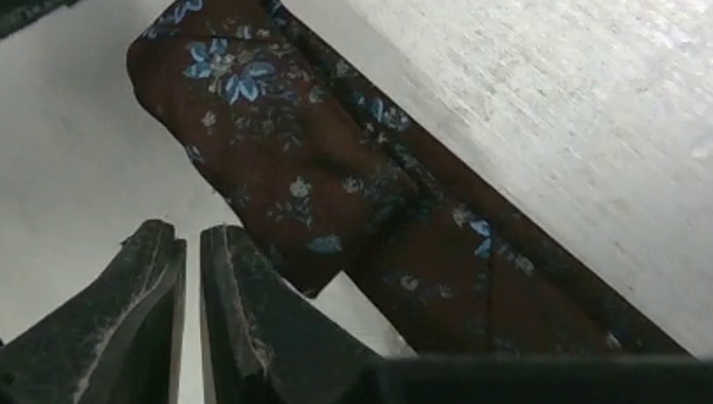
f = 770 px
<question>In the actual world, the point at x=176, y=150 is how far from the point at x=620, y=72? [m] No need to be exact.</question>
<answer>0.12 metres</answer>
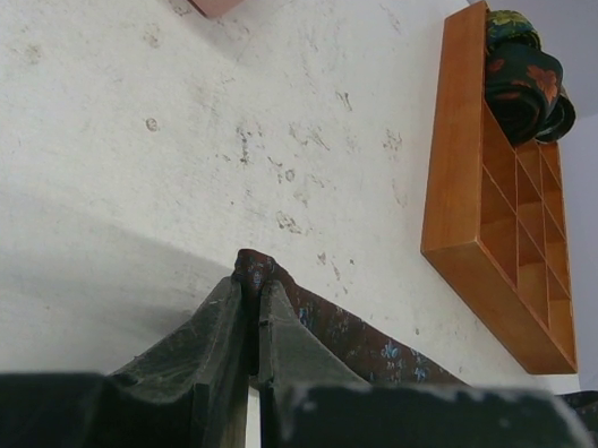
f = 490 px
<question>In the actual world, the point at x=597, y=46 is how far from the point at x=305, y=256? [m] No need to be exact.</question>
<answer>0.72 metres</answer>
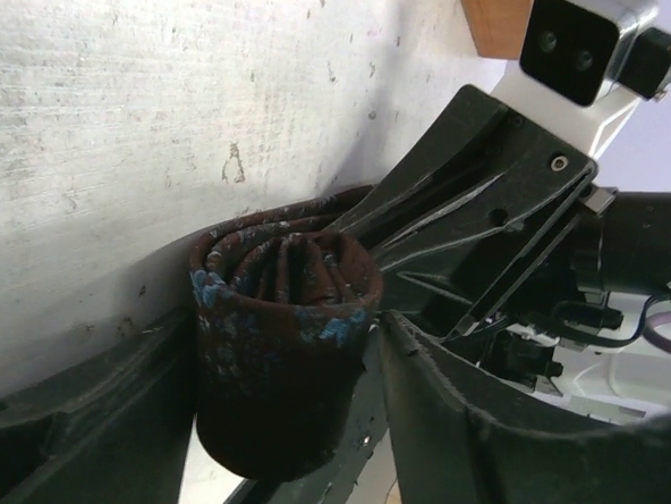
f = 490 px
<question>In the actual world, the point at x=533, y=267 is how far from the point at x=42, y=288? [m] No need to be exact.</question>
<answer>0.20 metres</answer>
